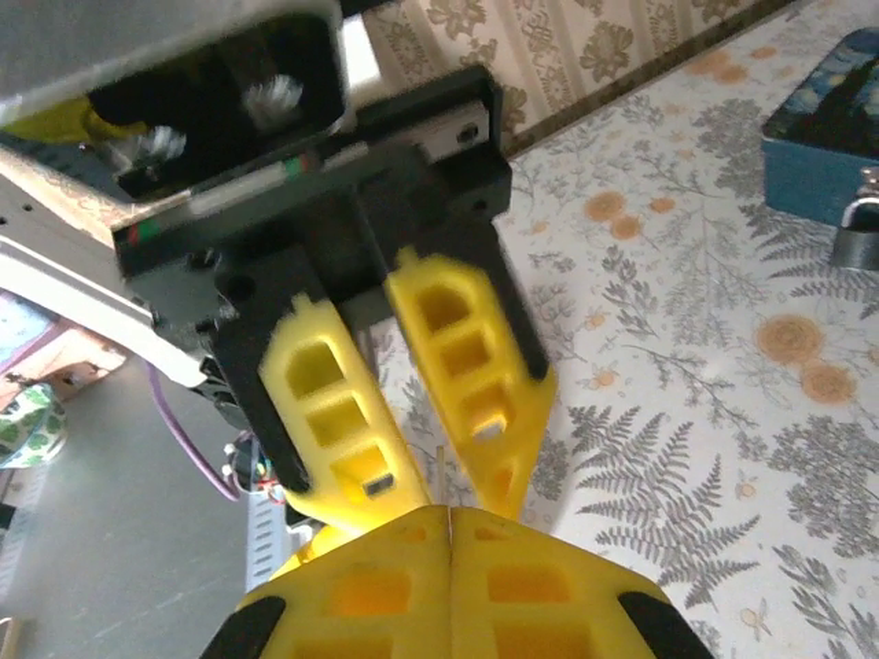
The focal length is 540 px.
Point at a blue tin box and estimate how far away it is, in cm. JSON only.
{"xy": [822, 133], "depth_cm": 37.2}
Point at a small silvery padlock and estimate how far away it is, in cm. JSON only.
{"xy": [856, 246], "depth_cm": 37.2}
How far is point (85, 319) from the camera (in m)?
0.369
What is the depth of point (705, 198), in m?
0.481
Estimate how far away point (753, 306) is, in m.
0.403
